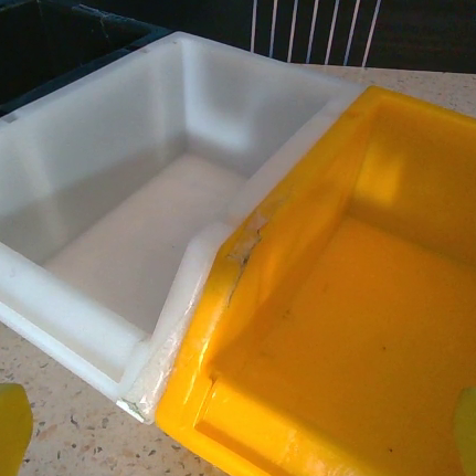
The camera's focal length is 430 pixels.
**Question:** Which way must the white bin located at 99,197 move to reach the yellow bin located at 409,271, left or right?
(A) left
(B) right
**Answer:** B

**Question:** In the direction the gripper is pointing, would moving 30cm leave the fingertips short of the yellow bin located at 409,271?
(A) Yes
(B) No
**Answer:** B

**Question:** To reach the white bin located at 99,197 in this image, which way should the yellow bin located at 409,271 go vertically?
(A) up
(B) down
**Answer:** A

